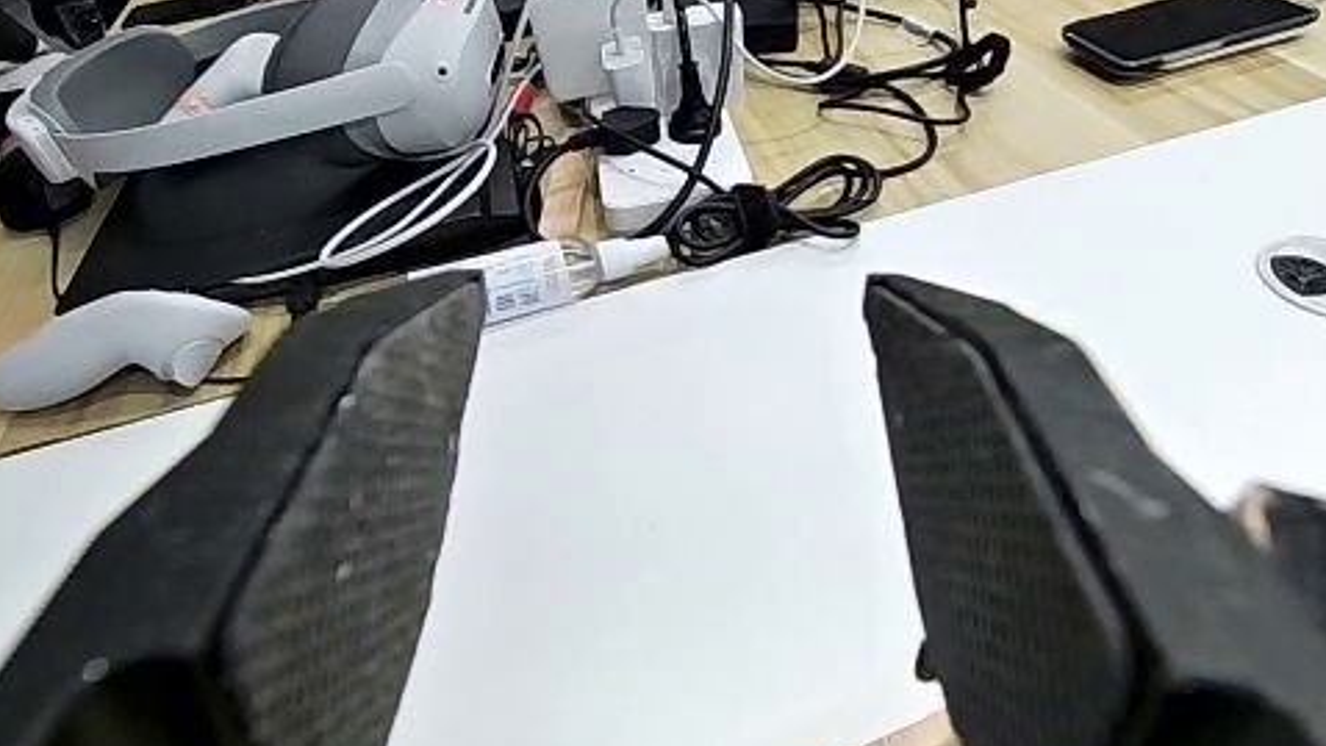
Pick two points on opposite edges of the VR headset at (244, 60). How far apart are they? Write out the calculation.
Real span ≈ 29.4 cm
Opposite edges: (44, 75), (501, 43)
Apparent span = √((501 - 44)² + (75 - 43)²) = 458 px
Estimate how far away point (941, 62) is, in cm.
58.4
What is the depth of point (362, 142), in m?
0.49
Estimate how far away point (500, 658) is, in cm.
30.2
